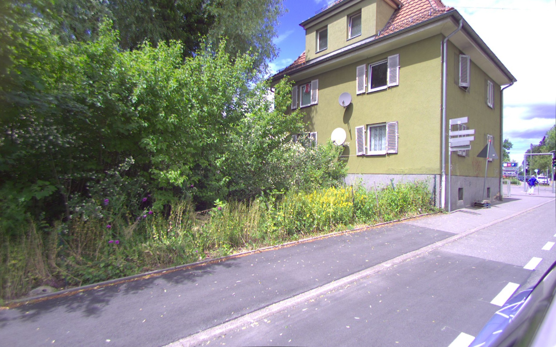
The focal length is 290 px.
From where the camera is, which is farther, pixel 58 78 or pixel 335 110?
pixel 335 110

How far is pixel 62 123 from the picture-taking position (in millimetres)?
4811

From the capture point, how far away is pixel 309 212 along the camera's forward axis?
261 inches

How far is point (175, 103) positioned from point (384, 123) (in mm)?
9768

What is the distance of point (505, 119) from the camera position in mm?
16459

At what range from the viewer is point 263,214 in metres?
7.25

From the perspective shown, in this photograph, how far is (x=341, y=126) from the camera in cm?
1397

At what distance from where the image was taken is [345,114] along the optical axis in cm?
1399

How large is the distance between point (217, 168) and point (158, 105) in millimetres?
2019

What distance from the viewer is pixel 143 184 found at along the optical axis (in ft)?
18.6

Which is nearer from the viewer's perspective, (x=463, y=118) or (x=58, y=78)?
(x=58, y=78)

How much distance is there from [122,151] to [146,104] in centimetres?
180

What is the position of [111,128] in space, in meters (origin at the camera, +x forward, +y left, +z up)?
(4.80, 2.72, 0.67)

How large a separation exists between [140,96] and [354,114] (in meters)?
10.6

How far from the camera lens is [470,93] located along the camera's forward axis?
12.8 metres

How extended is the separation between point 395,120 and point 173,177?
1005 centimetres

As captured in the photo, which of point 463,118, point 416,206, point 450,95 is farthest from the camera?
point 463,118

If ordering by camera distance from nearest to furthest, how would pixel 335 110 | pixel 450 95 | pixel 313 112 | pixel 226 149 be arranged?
pixel 226 149 < pixel 450 95 < pixel 335 110 < pixel 313 112

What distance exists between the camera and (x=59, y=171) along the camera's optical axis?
5018mm

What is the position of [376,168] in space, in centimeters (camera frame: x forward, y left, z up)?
(1264, -450, 6)

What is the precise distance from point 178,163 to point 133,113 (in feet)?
4.26

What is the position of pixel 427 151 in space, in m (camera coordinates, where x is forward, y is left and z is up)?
(11.06, -5.90, 0.68)
